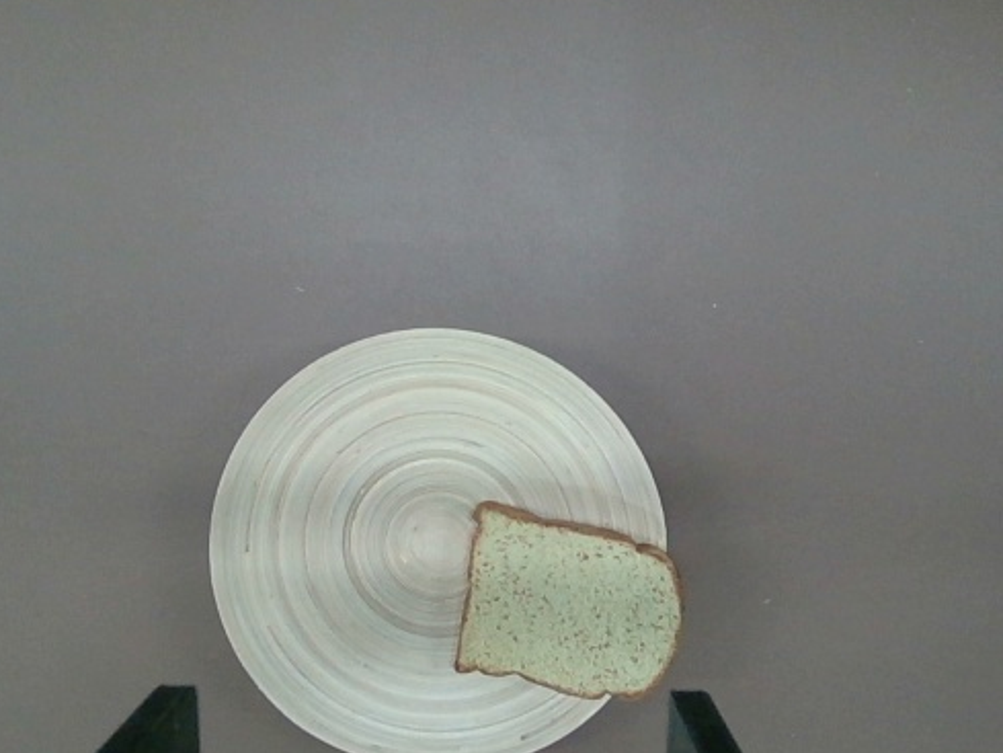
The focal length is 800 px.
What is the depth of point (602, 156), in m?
0.53
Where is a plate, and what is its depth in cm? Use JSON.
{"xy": [353, 479], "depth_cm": 54.2}
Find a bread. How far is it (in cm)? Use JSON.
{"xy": [573, 606], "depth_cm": 51.9}
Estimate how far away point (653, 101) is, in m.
0.53
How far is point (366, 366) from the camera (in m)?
0.52
